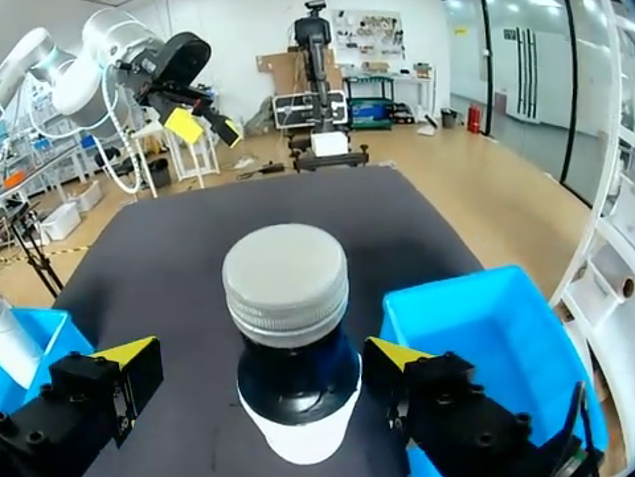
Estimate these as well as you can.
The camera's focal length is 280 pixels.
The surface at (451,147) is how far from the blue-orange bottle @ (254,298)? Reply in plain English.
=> I can't tell, because I don't see any blue-orange bottle.
please estimate depth for the bottle @ (290,331)
Reply in plain English.
=> Estimated at 7.8 centimeters.
hey which is further back, the surface at (324,281) or the surface at (248,81)
Reply in plain English.
=> The surface at (248,81) sits farther back.
